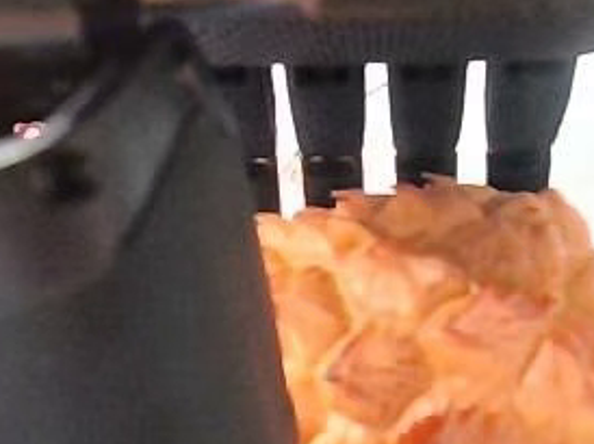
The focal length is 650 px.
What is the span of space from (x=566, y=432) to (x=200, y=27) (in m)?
0.073

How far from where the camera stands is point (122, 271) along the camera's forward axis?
0.162ft

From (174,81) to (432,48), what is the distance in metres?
0.035

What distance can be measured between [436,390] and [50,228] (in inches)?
2.30

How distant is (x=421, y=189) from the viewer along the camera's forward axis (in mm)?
107

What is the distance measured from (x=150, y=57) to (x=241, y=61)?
0.032m

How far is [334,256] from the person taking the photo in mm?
98

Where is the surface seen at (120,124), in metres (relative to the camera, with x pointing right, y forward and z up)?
(-0.012, 0.047, 0.007)

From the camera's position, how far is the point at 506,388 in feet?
0.288

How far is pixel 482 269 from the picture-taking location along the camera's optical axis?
95 millimetres

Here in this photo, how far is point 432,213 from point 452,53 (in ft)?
0.105

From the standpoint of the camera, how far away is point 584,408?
90 millimetres

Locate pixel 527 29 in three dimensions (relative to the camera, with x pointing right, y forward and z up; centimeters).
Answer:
(2.5, 6.8, 2.0)

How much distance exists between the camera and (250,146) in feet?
0.369

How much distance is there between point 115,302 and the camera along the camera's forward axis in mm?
50

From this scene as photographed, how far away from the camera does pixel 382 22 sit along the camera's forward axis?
0.218ft

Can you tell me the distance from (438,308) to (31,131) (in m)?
0.061

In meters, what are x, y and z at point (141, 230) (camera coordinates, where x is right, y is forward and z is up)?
(-0.011, 0.049, -0.001)
